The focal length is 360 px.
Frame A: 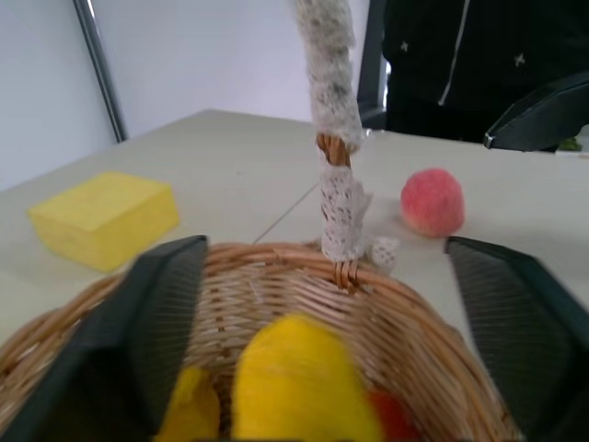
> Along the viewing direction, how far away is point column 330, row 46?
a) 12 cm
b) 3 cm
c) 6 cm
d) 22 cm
a) 12 cm
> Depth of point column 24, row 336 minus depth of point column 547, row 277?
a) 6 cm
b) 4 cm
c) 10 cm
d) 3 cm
c) 10 cm
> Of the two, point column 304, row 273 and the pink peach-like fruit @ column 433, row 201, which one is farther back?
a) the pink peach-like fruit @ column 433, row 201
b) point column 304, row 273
a) the pink peach-like fruit @ column 433, row 201
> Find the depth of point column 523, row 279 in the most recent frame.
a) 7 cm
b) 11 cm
a) 7 cm
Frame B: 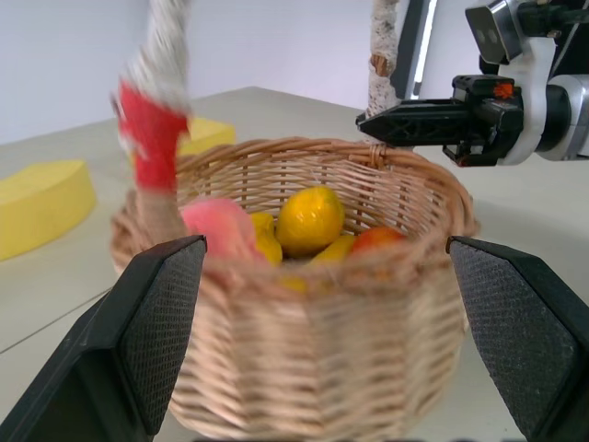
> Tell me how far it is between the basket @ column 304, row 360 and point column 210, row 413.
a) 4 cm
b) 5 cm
b) 5 cm
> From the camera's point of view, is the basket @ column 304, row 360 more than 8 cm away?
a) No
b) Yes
b) Yes
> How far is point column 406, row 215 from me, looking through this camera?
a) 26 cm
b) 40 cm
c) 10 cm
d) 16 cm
a) 26 cm
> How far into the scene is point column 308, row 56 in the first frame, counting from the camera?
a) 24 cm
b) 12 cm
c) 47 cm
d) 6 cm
b) 12 cm
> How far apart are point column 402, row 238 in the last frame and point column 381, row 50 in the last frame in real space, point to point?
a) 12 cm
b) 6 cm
a) 12 cm
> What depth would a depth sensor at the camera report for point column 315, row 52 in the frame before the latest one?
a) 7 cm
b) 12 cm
b) 12 cm
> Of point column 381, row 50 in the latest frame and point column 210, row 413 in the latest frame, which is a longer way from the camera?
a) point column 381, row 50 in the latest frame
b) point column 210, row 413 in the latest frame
a) point column 381, row 50 in the latest frame
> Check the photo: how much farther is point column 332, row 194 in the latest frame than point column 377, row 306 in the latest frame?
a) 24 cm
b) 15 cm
b) 15 cm
